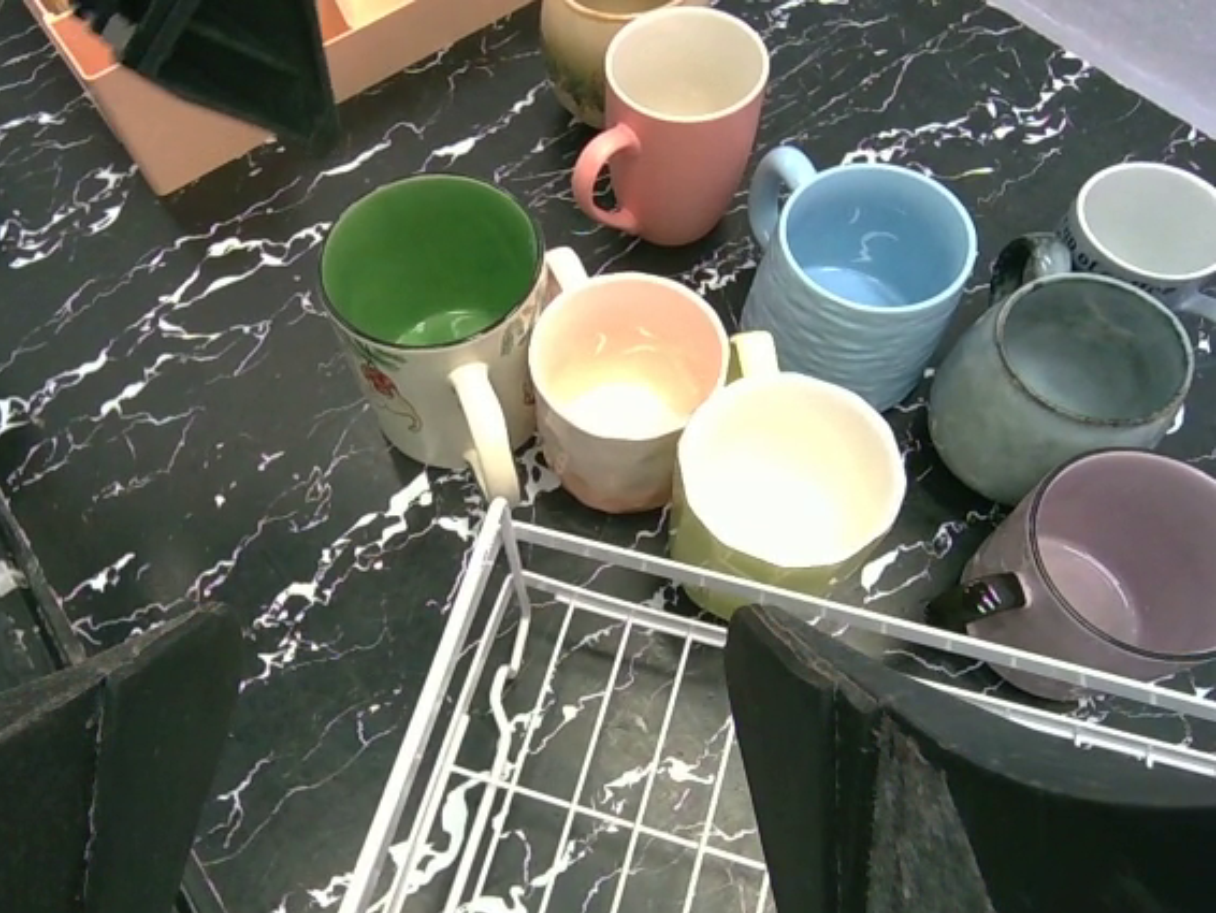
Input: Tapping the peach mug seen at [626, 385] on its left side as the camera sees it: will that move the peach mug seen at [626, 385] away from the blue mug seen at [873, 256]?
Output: no
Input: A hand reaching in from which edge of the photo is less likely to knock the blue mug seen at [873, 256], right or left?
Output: left
